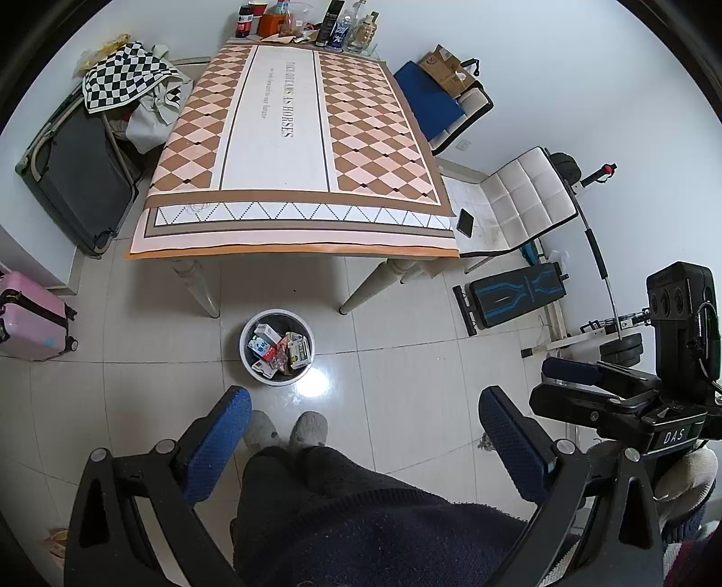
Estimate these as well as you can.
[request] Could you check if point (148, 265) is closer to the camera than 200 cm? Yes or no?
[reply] yes
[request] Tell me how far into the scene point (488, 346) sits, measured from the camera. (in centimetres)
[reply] 153.4 cm
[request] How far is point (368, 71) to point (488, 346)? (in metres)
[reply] 1.563 m
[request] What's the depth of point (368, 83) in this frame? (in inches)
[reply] 29.2 in
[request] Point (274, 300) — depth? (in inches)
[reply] 44.5 in
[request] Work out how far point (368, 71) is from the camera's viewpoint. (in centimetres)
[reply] 78.4 cm
